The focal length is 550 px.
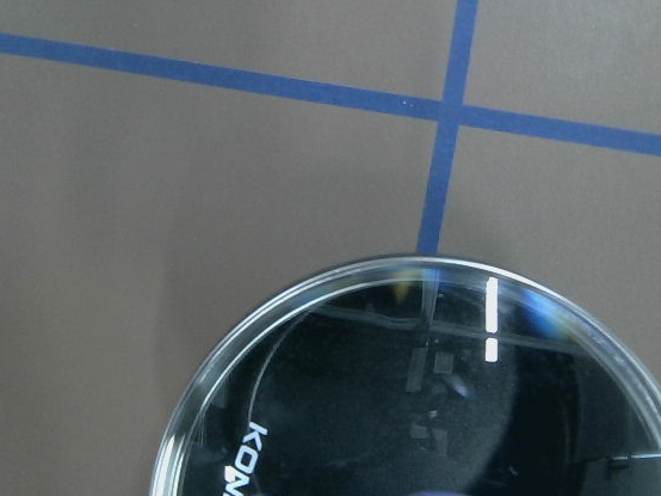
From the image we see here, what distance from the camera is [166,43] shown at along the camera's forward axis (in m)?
0.277

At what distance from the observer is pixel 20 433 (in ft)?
0.915

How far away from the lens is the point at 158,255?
0.275m

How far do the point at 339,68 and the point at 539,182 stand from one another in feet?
0.363

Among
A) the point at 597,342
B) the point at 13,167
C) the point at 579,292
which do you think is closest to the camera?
the point at 597,342

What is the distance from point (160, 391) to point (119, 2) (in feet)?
0.641

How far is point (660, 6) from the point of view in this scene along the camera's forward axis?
0.844ft

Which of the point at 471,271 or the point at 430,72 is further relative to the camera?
the point at 430,72

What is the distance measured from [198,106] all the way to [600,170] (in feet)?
0.643

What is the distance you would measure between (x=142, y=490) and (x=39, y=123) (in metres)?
0.190

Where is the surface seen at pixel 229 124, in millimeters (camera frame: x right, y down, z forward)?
(-50, -61, 274)

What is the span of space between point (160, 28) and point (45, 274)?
13.6 centimetres

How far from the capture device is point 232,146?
0.273 metres

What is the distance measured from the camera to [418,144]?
26.6 cm

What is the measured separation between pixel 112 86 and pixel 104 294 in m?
0.104

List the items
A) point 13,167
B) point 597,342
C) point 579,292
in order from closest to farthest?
point 597,342
point 579,292
point 13,167

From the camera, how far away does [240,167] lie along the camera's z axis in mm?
273

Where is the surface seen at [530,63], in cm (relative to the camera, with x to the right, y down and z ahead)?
(9.5, -8.8, 26.2)

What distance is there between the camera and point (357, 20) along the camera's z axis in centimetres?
26.9

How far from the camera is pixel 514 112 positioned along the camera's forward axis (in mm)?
262

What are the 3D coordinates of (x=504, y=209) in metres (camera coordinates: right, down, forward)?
(0.082, -0.018, 0.262)

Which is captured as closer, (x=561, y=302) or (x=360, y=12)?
(x=561, y=302)

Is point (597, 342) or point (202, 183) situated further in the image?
point (202, 183)
